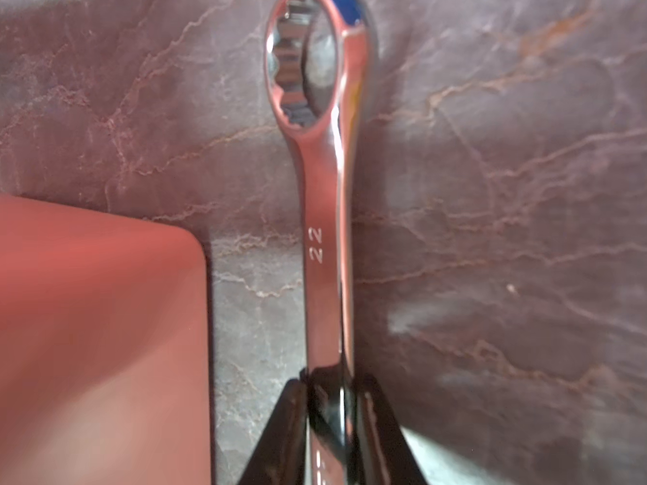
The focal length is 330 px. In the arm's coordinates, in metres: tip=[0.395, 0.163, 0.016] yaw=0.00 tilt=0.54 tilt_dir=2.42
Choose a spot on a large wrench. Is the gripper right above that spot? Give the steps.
Large wrench: at (319, 65)
Spot straight below the gripper: (329, 397)
Error right in the picture: about -0.005 m
Error up in the picture: about 0.088 m
Picture right, in the arm's axes = (cos(yaw), sin(yaw)) = (cos(0.00), sin(0.00)) = (1.000, 0.000)
Picture up, in the arm's axes = (-sin(yaw), cos(yaw)) = (0.000, 1.000)
Move = error right * picture right + error up * picture up = -0.005 * (1.000, 0.000) + 0.088 * (0.000, 1.000) = (-0.005, 0.088) m
New position = tip + move = (0.395, 0.163) + (-0.005, 0.088) = (0.390, 0.251) m
Length of the move = sqrt((-0.005)^2 + 0.088^2) = 0.088 m
Lined up (within 0.02 m)? 0.088 >= 0.02, so no
